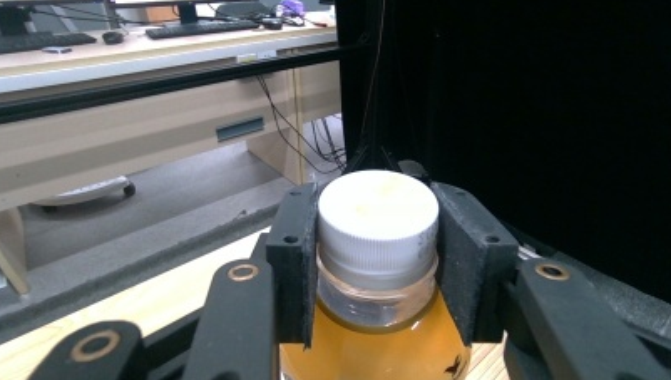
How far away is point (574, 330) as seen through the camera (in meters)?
0.05

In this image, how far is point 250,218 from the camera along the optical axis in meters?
1.62

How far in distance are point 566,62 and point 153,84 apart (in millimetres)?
1197

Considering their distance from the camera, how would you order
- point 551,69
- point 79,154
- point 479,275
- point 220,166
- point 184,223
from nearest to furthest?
1. point 479,275
2. point 551,69
3. point 79,154
4. point 184,223
5. point 220,166

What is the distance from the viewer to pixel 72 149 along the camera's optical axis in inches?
47.58

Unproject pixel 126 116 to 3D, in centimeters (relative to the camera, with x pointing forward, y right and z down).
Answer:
(126.4, -72.9, -25.6)

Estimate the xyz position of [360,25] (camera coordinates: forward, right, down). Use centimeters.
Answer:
(132.6, 9.2, -59.8)

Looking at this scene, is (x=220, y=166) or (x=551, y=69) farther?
(x=220, y=166)

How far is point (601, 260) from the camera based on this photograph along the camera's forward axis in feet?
4.00

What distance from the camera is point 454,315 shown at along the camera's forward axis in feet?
0.27

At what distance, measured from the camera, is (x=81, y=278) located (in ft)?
4.30

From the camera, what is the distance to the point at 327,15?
177.9 centimetres

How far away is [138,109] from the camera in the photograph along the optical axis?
4.187ft

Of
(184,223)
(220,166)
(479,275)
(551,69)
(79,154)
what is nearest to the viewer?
(479,275)

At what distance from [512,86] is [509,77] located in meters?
0.03

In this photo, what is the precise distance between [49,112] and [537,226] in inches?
61.42

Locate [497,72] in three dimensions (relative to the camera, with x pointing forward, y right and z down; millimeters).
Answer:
(1268, 569, -410)

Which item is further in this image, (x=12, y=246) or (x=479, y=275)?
(x=12, y=246)

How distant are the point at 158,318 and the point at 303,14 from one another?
1.65m

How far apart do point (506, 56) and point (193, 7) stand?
133.4 centimetres

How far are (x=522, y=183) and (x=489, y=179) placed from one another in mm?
133

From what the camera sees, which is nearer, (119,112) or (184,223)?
(119,112)

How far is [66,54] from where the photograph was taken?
3.735ft
